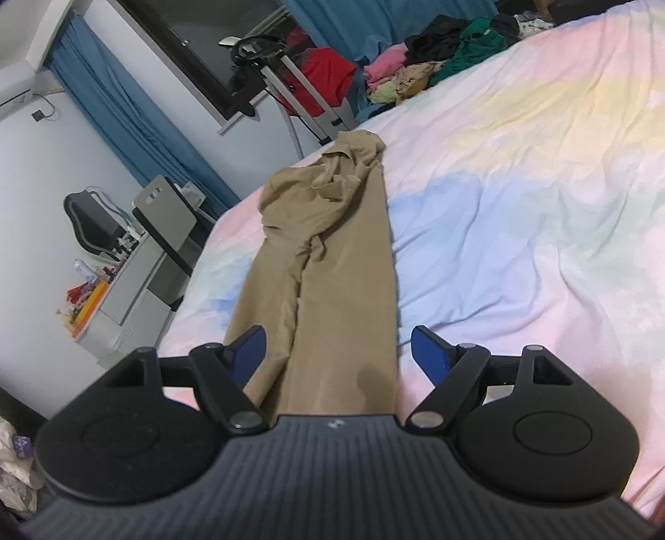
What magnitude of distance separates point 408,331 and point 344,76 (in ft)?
4.019

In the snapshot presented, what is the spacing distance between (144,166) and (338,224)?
1917 mm

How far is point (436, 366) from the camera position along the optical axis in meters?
0.105

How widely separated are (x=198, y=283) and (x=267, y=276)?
28.1 centimetres

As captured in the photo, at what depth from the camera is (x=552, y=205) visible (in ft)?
0.749

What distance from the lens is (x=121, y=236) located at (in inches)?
59.42

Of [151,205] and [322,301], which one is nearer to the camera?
[322,301]

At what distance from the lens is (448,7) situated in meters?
1.076

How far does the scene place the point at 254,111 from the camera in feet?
5.199

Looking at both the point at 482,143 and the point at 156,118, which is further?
the point at 156,118

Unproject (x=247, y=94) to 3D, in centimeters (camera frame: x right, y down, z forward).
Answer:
(-52.1, -95.0, 156.0)

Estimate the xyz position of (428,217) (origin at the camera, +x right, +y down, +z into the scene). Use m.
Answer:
(0.099, -0.045, 0.326)

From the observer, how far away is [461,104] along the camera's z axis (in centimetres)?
43.8

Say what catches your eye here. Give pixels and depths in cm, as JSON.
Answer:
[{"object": "red garment", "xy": [315, 79], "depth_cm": 115.1}, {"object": "sheet", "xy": [519, 207], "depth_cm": 25.4}, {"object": "trousers", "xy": [332, 290], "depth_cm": 31.5}]

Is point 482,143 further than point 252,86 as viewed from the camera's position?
No

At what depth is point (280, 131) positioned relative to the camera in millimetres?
1661

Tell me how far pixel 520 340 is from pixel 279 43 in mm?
1366

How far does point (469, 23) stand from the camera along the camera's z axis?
0.938 metres
